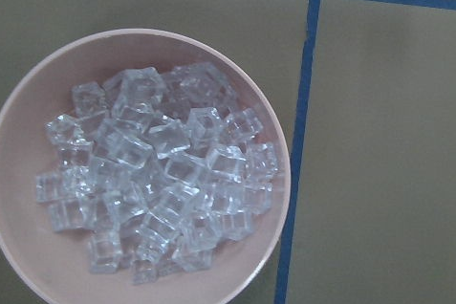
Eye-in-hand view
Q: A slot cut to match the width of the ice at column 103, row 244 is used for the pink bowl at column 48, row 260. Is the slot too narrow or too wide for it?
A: too narrow
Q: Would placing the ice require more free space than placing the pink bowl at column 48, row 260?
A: no
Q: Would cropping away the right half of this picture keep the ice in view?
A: yes
